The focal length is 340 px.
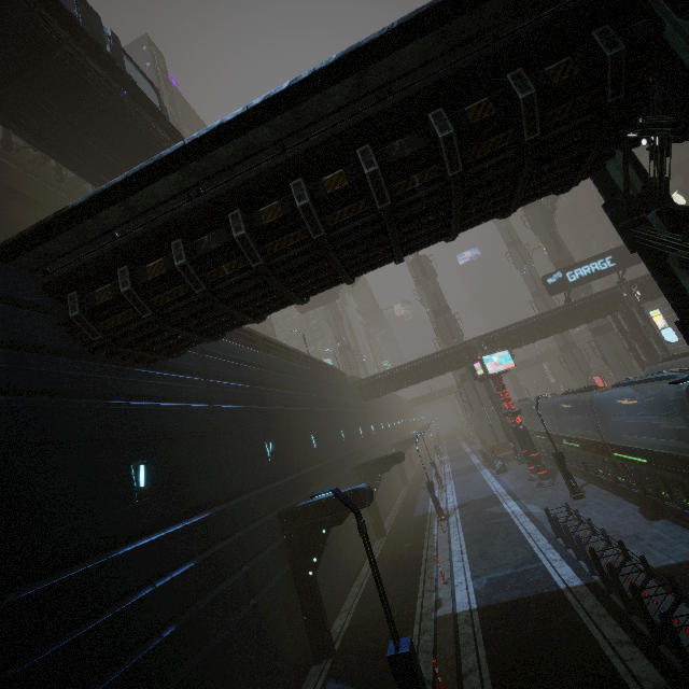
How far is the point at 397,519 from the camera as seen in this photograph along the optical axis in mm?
26672

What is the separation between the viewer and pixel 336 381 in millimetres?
28656

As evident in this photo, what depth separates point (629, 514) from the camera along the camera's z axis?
14.9 metres

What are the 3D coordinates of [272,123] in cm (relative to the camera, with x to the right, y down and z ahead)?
(-128, -394, 614)

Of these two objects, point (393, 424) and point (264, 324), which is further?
point (393, 424)

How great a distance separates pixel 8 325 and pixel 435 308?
43329 mm

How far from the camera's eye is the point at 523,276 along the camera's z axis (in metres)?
53.5

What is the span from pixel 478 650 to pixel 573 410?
19780 millimetres

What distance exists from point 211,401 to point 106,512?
4878mm

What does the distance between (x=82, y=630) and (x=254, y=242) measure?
7.46 metres

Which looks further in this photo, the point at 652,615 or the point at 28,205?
the point at 28,205

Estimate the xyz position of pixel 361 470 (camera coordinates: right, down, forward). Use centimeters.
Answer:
(117, 888, 2417)

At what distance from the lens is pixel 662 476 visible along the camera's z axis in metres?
14.3

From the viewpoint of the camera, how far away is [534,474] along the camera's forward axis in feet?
82.4

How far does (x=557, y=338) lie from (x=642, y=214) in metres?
49.6

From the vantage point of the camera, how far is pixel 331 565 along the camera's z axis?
15.9m

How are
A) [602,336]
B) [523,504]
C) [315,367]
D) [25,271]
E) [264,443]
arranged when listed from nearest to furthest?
[25,271], [264,443], [523,504], [315,367], [602,336]

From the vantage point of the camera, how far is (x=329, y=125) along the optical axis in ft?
20.7

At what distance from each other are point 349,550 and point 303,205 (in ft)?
60.6

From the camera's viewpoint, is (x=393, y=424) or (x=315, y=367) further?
(x=393, y=424)

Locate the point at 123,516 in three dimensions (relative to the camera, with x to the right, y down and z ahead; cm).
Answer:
(-484, 376, 754)

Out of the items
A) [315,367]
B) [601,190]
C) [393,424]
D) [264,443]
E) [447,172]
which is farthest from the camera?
[393,424]

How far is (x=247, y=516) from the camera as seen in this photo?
11195 millimetres
